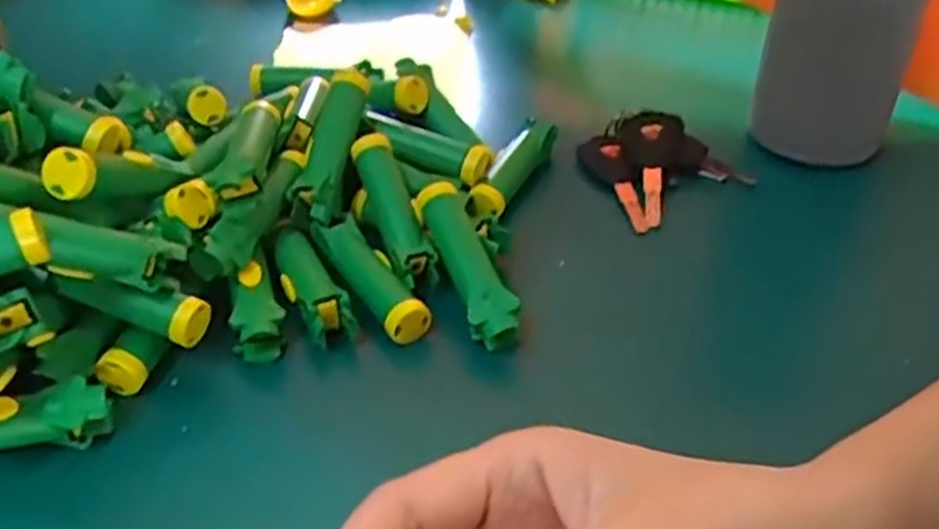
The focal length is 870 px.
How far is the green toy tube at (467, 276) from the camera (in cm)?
37.9
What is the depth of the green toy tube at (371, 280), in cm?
38.6
